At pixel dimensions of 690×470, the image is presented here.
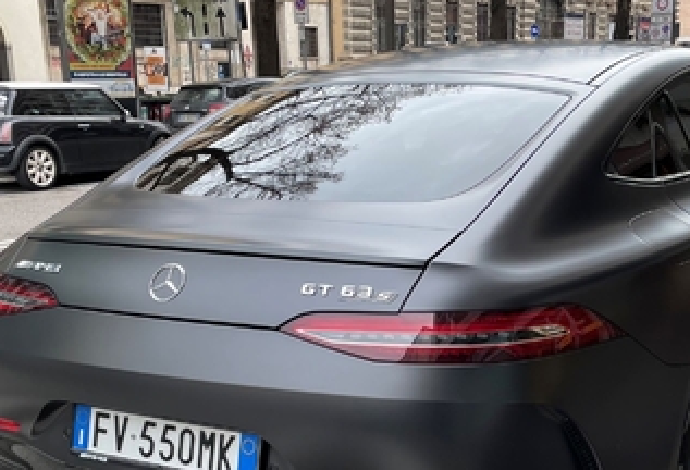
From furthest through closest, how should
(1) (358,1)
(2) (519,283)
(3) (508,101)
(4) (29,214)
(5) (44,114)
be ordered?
(1) (358,1)
(5) (44,114)
(4) (29,214)
(3) (508,101)
(2) (519,283)

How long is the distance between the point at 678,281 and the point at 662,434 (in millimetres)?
424

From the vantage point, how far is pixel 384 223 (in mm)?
2636

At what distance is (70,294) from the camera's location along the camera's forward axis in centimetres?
283

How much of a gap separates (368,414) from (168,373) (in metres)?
0.52

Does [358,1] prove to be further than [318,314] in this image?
Yes

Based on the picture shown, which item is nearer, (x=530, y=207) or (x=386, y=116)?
(x=530, y=207)

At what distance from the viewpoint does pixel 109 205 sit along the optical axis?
3.21 m

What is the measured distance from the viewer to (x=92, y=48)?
25.4 meters

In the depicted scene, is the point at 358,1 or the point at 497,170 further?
the point at 358,1

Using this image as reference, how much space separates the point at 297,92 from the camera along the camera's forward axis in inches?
146

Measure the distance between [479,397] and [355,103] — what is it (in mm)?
1384

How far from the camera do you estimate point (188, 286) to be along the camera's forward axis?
8.65ft

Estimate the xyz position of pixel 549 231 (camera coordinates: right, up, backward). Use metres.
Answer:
(0.50, 0.01, -2.63)

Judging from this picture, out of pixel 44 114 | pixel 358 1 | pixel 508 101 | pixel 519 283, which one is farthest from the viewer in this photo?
pixel 358 1

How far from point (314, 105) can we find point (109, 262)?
99cm

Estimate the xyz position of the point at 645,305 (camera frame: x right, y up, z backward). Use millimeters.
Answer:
(771, -180, -2708)

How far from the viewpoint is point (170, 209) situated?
3004 mm

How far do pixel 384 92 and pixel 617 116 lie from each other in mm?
766

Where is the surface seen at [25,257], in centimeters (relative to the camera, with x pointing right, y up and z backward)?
(-87, -7, -305)

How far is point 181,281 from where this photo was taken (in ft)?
8.71

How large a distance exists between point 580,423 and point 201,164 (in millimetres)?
1504

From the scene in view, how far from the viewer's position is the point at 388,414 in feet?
7.63
